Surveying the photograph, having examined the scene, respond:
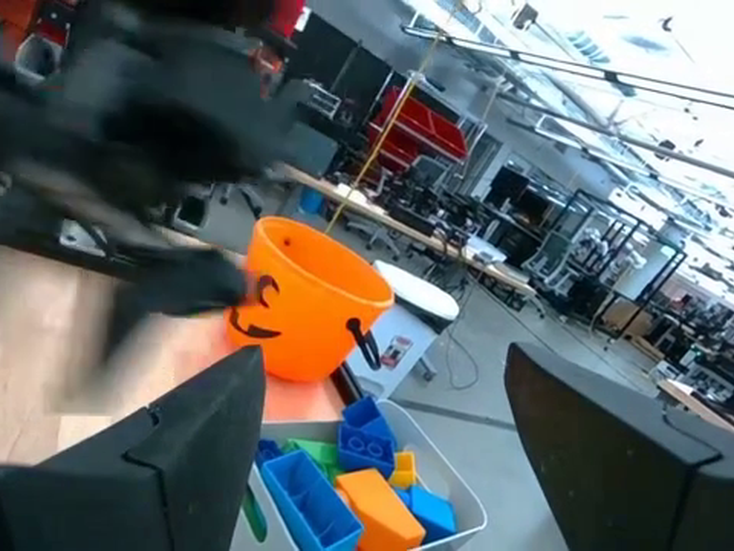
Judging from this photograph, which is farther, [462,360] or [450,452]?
[462,360]

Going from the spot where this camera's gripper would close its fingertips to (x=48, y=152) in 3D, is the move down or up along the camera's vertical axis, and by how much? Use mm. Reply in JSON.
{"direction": "up", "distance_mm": 63}

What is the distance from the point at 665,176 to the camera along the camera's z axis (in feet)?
17.518

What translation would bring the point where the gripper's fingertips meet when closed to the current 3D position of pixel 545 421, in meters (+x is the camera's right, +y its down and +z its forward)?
(0.028, 0.007, -0.020)

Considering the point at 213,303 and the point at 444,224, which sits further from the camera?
the point at 444,224

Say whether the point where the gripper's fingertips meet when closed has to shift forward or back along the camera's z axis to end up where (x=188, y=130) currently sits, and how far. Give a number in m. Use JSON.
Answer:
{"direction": "forward", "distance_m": 0.088}

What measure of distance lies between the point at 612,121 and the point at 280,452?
19.146 feet

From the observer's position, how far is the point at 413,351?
2177mm

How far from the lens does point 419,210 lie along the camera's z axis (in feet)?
9.165

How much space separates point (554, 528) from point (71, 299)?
235.8cm

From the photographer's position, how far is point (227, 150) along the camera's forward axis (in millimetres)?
200

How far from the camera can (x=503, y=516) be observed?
2098 millimetres

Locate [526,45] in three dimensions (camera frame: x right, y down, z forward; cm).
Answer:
(155.4, -225.2, 492.7)

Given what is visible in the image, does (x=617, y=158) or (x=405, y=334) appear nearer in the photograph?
(x=405, y=334)

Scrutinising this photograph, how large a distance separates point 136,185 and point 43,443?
21.9 cm

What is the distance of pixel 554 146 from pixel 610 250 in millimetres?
1341

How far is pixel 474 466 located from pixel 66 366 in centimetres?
223.3

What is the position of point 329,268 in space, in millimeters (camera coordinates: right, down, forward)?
(-47, -8, 606)

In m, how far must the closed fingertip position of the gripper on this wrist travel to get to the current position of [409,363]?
2.133

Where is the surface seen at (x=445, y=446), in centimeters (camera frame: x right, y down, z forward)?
(36.5, 80.1, 234.2)

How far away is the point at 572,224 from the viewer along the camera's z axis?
18.668 ft

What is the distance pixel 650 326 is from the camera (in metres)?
5.536

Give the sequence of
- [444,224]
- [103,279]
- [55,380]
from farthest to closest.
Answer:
1. [444,224]
2. [103,279]
3. [55,380]

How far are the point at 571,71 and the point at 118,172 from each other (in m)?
5.425

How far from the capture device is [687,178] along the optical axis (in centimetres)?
514.7

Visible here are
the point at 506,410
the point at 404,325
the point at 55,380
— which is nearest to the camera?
the point at 55,380

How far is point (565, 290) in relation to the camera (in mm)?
5886
